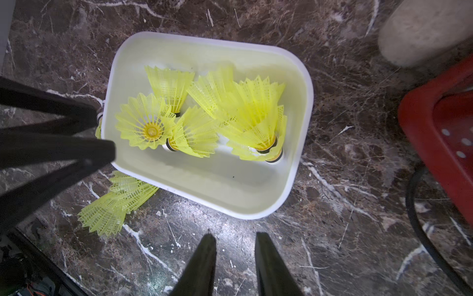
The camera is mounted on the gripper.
Q: Suppose the image is cut down the middle and the two halves trade places. Would the shuttlecock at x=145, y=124 then sit in the left-hand half?
A: no
Q: Suppose a grasp at the current spot misses the shuttlecock. Seen from the camera, which side of the shuttlecock did the empty grasp land on, right or left?
A: right
Q: After a pan to centre the red basket at x=424, y=124 that goes twice as far as needed, on which side of centre does the red basket at x=424, y=124 end up, left or right?
A: left
